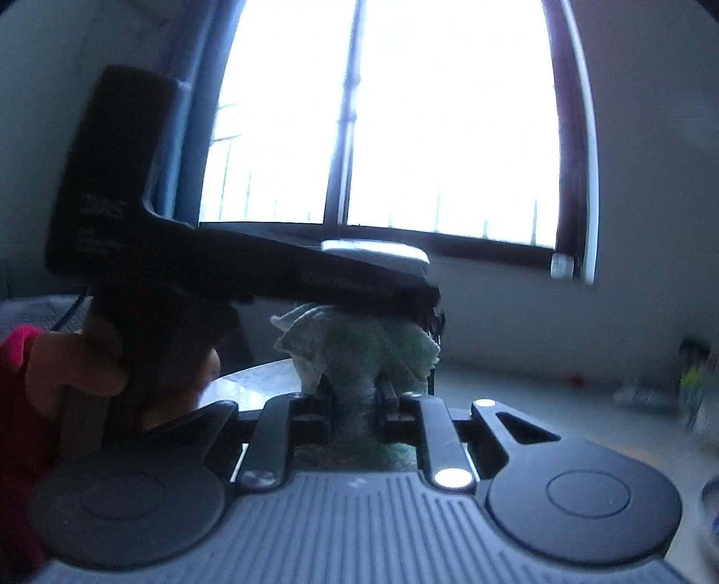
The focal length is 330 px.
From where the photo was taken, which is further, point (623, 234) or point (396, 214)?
point (396, 214)

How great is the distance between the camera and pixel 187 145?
102.4cm

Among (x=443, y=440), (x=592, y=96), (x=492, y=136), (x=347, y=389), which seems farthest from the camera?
(x=492, y=136)

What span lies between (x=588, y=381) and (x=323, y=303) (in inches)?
30.76

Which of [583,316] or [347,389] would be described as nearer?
[347,389]

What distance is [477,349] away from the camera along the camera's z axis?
2.490 ft

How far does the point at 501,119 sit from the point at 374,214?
0.504 m

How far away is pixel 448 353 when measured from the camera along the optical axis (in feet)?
2.584

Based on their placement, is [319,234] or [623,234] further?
[319,234]

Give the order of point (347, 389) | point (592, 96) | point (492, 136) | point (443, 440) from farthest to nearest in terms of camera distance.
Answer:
1. point (492, 136)
2. point (592, 96)
3. point (347, 389)
4. point (443, 440)

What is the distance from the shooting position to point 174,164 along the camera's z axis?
985 mm

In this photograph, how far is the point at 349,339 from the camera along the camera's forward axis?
4.48 inches

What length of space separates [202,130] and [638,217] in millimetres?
1422

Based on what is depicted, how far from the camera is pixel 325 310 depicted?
11.9 cm

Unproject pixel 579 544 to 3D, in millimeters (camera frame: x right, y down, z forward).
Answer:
(33, 37, 34)

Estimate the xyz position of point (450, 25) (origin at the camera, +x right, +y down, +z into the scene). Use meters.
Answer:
(0.299, -0.995, 0.857)

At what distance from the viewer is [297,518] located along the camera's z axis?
4.6cm

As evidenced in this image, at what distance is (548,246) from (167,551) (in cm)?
96.4

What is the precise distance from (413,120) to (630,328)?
0.861 metres

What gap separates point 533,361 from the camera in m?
0.710

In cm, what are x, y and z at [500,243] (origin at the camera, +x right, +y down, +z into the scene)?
(36.7, -16.9, 85.7)

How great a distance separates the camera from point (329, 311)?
0.119m

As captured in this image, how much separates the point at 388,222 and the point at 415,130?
313 mm
